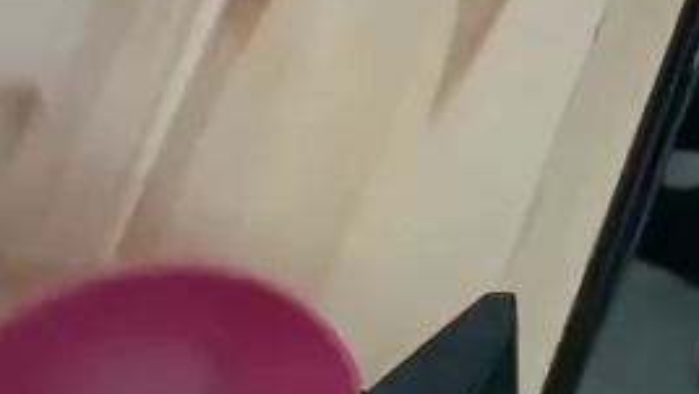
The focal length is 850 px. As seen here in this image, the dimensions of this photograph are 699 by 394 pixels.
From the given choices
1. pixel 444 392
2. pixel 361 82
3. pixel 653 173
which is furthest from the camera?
pixel 653 173

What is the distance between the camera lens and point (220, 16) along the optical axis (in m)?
0.360

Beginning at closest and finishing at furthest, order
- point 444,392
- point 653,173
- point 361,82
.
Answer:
point 444,392 < point 361,82 < point 653,173

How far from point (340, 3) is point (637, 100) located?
184mm

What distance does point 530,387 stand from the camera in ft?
1.486

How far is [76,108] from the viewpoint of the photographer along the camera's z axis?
1.129 feet

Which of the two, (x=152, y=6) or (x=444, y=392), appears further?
(x=152, y=6)

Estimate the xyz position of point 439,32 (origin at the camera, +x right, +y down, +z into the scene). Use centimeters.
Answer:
(4.3, -7.8, 40.1)

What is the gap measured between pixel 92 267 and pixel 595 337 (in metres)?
0.269

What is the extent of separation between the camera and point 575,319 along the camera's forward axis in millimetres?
459

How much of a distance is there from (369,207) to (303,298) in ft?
0.165

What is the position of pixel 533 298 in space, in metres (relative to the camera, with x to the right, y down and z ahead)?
(0.098, 0.055, 0.445)

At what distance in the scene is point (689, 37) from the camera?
46.4cm

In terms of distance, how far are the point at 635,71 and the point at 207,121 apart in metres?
0.236

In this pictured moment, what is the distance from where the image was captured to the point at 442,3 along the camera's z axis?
40.0cm

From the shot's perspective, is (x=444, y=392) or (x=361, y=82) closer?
(x=444, y=392)

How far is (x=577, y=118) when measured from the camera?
0.441 metres

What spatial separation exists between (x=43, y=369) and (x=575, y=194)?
0.862 feet

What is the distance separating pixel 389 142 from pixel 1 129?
0.153 meters

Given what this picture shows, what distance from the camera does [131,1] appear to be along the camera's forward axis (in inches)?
13.63

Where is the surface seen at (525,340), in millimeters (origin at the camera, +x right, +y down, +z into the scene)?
(94, 77, 447)

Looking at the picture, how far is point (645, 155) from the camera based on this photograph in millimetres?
466

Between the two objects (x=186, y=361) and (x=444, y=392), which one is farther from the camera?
(x=186, y=361)
